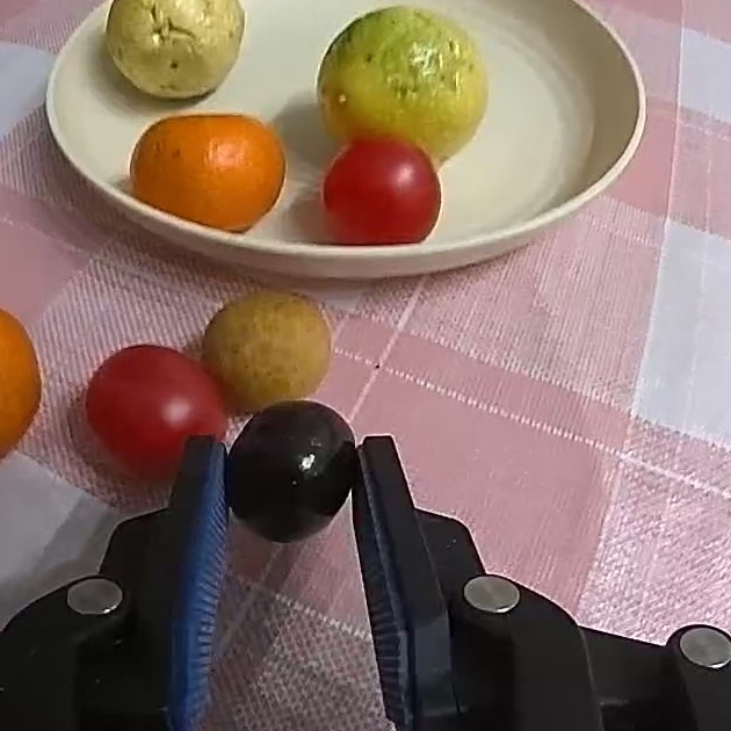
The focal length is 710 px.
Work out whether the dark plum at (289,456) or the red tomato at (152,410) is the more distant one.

The red tomato

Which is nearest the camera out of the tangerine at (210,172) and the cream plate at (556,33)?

The tangerine

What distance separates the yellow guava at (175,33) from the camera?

22.4 centimeters

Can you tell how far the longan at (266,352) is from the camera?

15.6 centimeters

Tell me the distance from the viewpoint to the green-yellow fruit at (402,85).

18.5 centimeters

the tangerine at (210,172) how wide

4.3 centimeters

